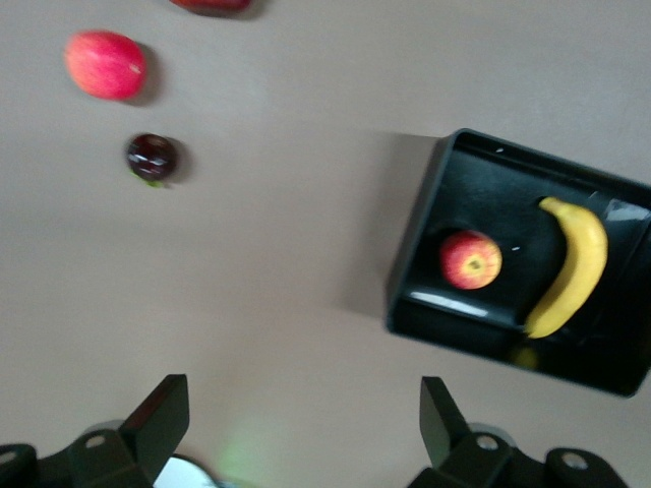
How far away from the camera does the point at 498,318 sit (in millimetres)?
564

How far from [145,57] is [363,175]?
0.307m

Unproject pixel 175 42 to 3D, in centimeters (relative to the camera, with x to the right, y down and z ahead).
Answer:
(-18.6, -25.1, 47.5)

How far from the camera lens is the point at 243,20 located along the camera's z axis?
46.5cm

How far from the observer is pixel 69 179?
20.87 inches

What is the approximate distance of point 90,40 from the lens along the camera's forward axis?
1.366ft

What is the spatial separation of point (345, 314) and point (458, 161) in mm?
260

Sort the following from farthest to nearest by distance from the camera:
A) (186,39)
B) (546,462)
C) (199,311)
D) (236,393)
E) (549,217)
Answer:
(236,393)
(199,311)
(549,217)
(186,39)
(546,462)

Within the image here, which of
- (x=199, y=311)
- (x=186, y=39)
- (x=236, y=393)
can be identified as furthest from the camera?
(x=236, y=393)

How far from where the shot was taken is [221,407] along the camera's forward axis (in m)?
0.626

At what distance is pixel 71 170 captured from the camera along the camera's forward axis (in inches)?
20.71

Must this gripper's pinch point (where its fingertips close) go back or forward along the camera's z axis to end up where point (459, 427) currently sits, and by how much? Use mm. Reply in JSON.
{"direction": "back", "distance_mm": 49}

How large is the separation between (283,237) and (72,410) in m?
0.464

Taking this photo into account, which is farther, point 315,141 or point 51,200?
point 51,200

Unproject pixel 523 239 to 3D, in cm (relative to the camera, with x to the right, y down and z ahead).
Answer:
(26.2, -1.2, 52.8)

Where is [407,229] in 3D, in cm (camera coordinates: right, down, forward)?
(10.4, -2.5, 52.0)

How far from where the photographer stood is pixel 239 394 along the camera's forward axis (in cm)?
61.7

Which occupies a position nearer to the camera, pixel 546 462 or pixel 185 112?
pixel 546 462

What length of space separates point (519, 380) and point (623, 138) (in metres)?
0.363

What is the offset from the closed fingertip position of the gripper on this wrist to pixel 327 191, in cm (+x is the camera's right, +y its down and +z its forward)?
(0.8, -13.7, 35.7)

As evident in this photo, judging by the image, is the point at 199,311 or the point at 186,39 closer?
the point at 186,39

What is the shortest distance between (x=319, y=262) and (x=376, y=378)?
204mm

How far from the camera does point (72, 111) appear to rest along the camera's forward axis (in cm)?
50.4

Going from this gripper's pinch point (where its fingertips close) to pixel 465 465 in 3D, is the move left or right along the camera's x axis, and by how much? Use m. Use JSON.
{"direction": "right", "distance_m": 0.044}

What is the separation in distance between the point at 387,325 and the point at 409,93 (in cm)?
28.4

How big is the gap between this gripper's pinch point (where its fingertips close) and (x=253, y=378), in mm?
477

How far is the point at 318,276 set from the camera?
0.556 m
